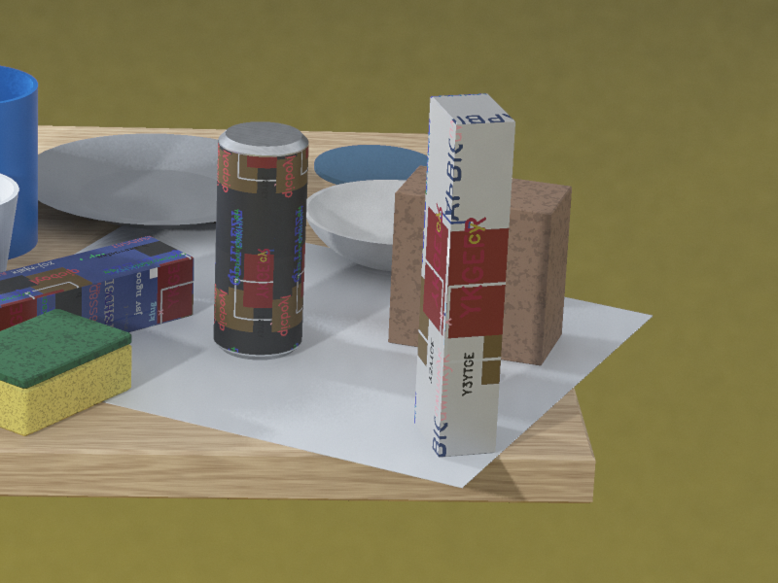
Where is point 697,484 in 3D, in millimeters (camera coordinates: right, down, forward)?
(324, 203, 3234)

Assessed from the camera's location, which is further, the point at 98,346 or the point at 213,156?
the point at 213,156

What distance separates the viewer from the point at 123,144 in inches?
84.20

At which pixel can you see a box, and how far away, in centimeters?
[464,273], 167.0 centimeters

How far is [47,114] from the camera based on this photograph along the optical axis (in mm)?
4279

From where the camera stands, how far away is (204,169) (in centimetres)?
211.9

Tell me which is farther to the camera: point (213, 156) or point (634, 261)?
point (634, 261)

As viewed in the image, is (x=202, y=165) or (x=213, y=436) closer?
(x=213, y=436)

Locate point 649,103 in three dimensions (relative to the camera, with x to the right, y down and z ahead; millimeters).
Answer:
(375, -271, 4441)

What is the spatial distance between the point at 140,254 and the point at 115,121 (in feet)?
7.898

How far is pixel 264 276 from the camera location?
1803mm

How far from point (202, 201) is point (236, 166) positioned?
287 millimetres

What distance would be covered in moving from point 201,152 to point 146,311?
29.6 cm

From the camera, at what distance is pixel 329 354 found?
1.840m

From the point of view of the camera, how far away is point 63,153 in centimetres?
211.3

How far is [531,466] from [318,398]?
5.45 inches

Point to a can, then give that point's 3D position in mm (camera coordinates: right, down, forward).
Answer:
[261,240], at (-75, -30, 1794)

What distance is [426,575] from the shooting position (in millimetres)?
3010

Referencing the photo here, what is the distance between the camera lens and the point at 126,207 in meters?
2.049
